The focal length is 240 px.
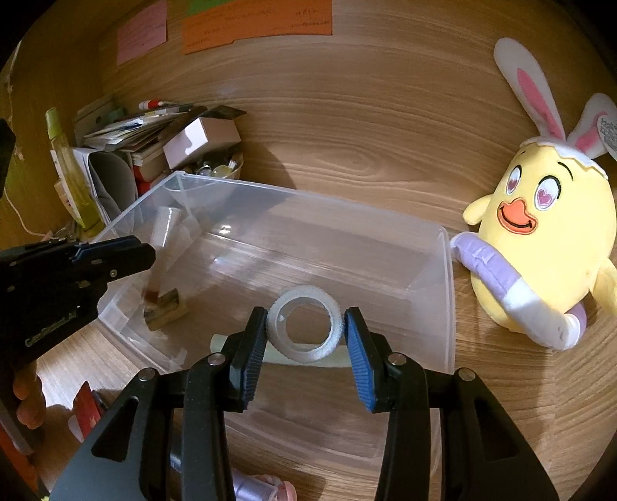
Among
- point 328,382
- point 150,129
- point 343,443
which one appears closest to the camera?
point 343,443

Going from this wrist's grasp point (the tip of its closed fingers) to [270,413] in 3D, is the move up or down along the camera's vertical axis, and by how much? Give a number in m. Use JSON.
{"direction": "down", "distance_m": 0.071}

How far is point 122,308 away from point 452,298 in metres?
0.263

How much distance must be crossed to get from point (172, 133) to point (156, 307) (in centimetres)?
19.3

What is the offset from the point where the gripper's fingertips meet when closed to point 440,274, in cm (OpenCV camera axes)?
(8.7, -2.4, 0.7)

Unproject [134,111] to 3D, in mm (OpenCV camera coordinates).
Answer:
(-313, -265, 292)

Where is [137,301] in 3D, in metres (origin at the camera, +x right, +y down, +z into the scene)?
(-0.163, 0.045, 0.188)

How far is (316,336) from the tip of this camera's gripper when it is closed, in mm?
57

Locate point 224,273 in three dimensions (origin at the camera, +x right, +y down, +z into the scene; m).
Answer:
(-0.078, 0.018, 0.222)

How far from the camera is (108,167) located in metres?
0.202

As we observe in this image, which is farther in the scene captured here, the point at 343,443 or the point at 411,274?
the point at 411,274

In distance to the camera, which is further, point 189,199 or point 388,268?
point 189,199

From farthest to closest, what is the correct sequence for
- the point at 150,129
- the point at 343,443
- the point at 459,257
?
the point at 150,129
the point at 459,257
the point at 343,443

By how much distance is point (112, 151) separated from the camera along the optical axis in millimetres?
201

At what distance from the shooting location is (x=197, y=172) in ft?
0.818

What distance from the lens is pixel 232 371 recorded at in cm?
6.9

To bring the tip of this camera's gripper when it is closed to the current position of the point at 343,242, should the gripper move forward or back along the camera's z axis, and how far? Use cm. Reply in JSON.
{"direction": "forward", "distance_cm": 7.0}

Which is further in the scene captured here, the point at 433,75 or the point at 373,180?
the point at 373,180

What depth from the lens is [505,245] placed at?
13.5 centimetres

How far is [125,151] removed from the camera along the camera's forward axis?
20.8 cm

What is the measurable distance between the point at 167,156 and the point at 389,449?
0.328 meters

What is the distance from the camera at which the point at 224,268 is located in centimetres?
22.7

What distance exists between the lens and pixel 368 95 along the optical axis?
8.02 inches

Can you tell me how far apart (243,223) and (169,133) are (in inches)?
5.73

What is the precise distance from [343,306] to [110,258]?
0.590 ft

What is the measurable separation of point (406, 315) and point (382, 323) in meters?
0.023

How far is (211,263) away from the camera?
0.230 meters
